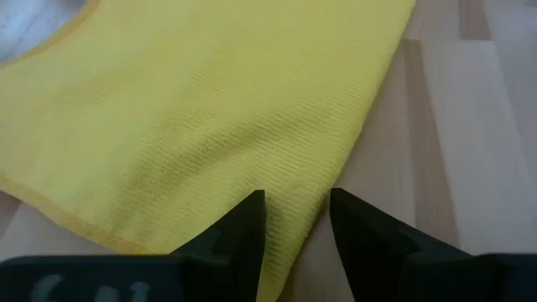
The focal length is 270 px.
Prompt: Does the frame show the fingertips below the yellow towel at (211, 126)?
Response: yes

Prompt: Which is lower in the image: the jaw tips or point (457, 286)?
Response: point (457, 286)

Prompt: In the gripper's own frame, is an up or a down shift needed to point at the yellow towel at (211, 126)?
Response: up

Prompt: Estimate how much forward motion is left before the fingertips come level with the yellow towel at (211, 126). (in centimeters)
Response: 2.7 cm

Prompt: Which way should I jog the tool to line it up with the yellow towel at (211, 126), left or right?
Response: left

